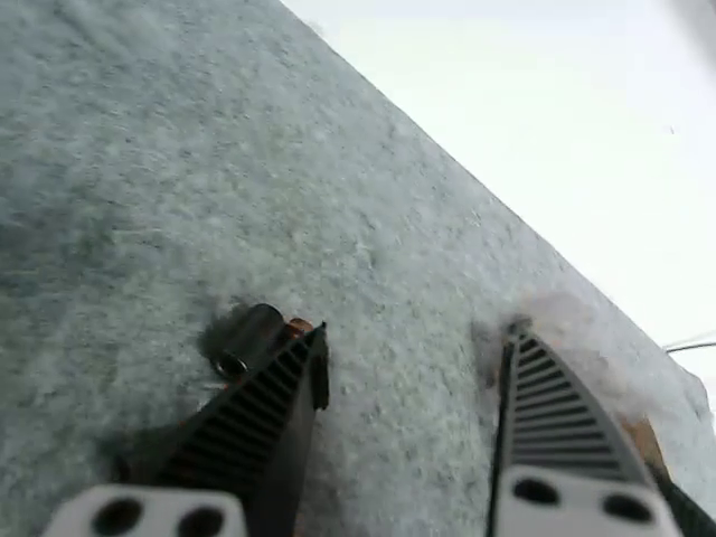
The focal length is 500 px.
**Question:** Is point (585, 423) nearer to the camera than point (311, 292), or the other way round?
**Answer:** point (585, 423)

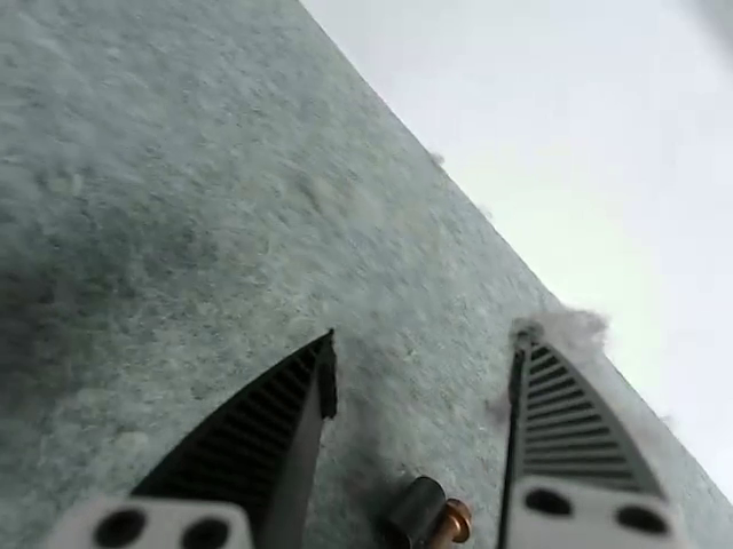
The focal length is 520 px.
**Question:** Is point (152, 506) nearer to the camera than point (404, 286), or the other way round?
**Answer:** point (152, 506)

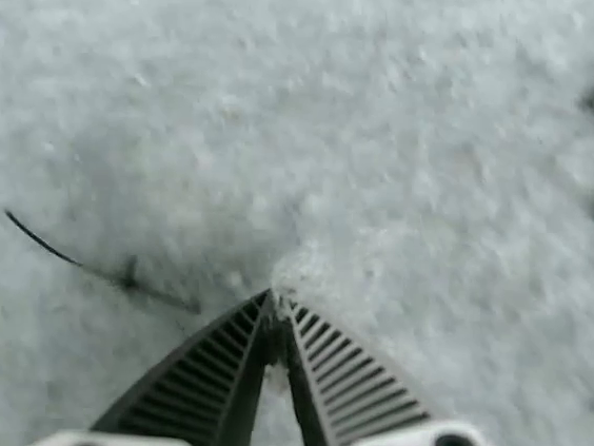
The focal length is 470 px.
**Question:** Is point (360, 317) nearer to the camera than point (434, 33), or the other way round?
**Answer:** point (360, 317)

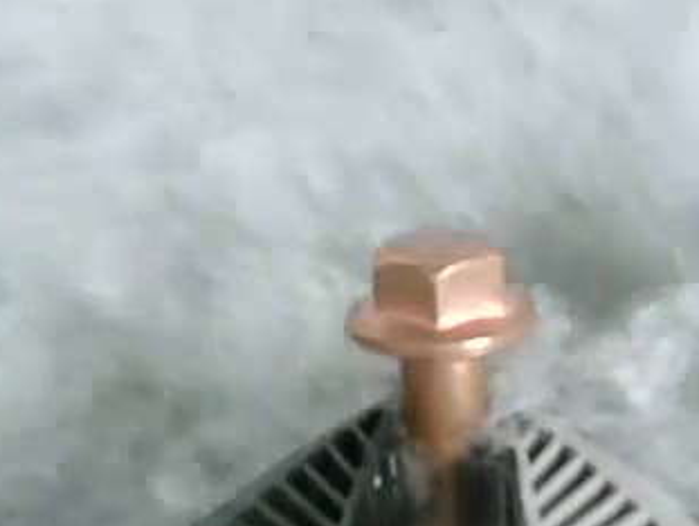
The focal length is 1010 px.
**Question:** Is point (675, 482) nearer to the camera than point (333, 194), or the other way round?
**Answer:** point (675, 482)

